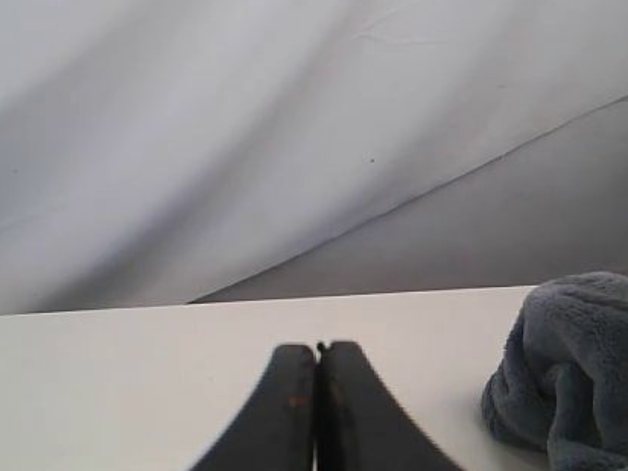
Prompt: How far is point (583, 383) from where the picture was taken, in millimeters? No need to be exact. Format: JSON
Response: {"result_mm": 343}

Prompt: How far away from the viewer does point (519, 348) sit, in millimeters? No need to be exact. Format: JSON
Response: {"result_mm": 392}

Prompt: Let me check the distance from point (554, 380) to point (583, 383). Report lengths in millimeters. No need to be exact. Format: JSON
Response: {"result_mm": 20}

Prompt: i need the depth for point (526, 371)
Report lengths in millimeters. No need to be exact. Format: JSON
Response: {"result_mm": 382}

Prompt: Please compare point (399, 67) and point (554, 380) and say which is nearer to the camera. Format: JSON
Response: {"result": "point (554, 380)"}

Prompt: With point (91, 137) as zero, what's the depth of point (625, 166), in millimeters? No need to be exact. Format: JSON
Response: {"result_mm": 130}

Prompt: I want to know how far point (519, 348) is from point (625, 166). Report lengths in millimeters. No need to be exact. Format: JSON
Response: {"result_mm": 469}

